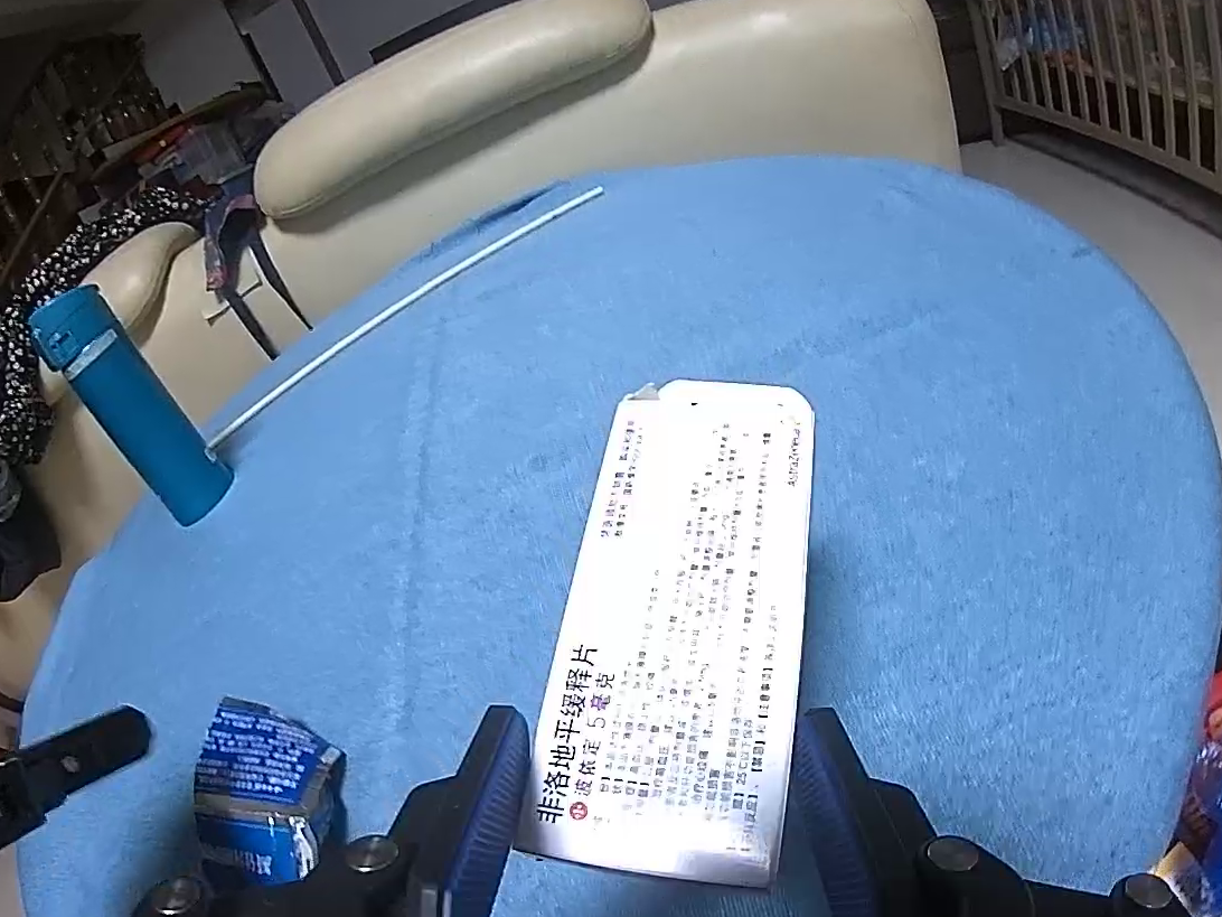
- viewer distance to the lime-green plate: can't see any lime-green plate
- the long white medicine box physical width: 4 centimeters
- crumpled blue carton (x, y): (265, 792)
